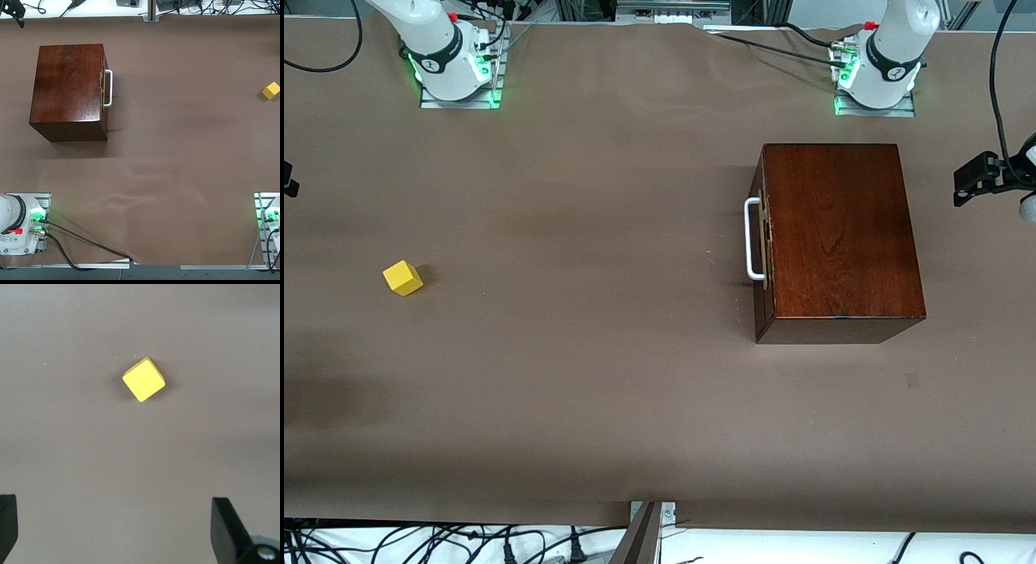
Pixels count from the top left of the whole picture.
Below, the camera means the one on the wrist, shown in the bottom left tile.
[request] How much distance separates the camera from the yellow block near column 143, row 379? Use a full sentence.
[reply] Seen from the camera, the yellow block near column 143, row 379 lies at a depth of 20.6in.
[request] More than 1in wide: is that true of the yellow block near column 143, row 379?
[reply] yes
